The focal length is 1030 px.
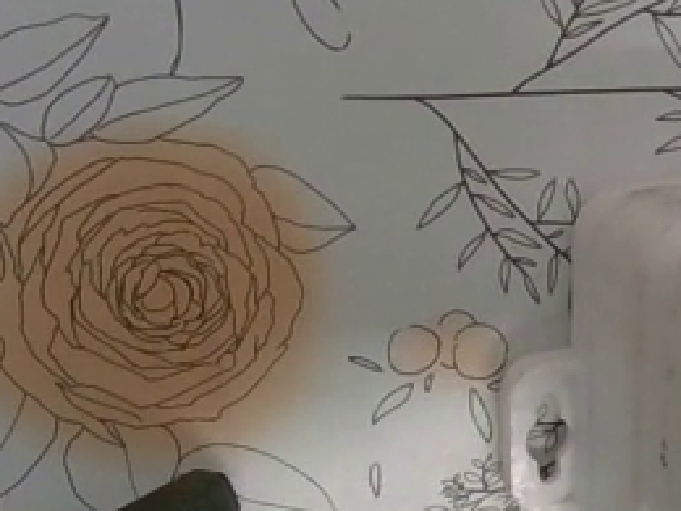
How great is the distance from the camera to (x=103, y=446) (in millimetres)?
151

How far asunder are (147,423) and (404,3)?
0.069 meters

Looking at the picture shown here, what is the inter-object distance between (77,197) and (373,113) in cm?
4.0

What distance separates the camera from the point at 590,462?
155 mm

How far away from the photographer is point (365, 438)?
0.158 metres

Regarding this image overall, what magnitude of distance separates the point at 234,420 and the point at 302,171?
0.038 m

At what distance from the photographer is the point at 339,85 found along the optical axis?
0.144m

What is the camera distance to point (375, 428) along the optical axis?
0.158m

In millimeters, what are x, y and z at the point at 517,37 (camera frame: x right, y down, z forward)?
(25, -31, 147)

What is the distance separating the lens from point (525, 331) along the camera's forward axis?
0.158 metres

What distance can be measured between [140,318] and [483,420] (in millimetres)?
54

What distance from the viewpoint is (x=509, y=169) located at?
0.497ft

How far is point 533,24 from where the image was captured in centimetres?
14.7

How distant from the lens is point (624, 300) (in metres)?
0.135

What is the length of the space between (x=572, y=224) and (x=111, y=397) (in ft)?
0.235

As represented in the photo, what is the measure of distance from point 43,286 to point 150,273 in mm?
14

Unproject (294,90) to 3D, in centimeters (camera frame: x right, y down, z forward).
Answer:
(-0.6, -2.2, 14.3)

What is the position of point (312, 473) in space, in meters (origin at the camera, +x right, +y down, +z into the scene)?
(-0.004, 0.033, 0.158)
